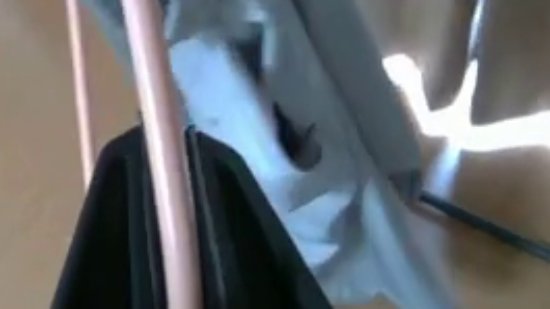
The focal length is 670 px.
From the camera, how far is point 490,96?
1156mm

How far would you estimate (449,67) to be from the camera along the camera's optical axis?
116.4 cm

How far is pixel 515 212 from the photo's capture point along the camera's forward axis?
1.108m

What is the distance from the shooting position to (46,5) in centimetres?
144.4

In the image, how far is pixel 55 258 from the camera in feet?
3.969

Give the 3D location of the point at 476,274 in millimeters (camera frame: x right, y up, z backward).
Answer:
(289, -180, -1082)

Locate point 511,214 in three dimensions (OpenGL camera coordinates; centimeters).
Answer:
(34.3, -9.2, -110.7)

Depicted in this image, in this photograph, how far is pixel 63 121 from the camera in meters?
1.325

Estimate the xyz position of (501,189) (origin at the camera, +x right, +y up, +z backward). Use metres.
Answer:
(0.333, -0.056, -1.125)

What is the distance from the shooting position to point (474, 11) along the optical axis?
1.040 meters

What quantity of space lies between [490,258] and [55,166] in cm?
77.9

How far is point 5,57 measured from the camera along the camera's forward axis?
1409mm

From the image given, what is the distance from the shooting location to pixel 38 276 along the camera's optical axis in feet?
3.937
